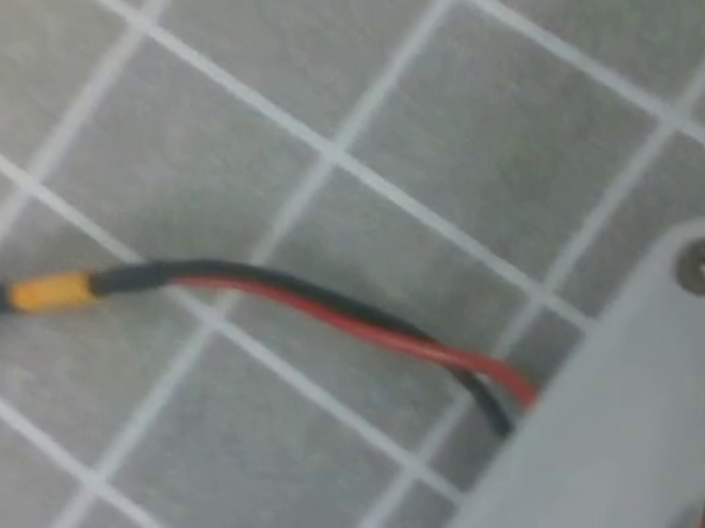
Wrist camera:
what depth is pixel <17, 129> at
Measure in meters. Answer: 0.251
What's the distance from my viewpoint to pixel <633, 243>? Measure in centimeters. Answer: 22.7
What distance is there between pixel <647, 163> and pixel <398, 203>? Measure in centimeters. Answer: 4.7
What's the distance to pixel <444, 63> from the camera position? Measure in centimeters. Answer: 23.9
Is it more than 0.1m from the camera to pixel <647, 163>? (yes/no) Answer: Yes
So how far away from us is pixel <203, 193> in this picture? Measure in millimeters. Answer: 242
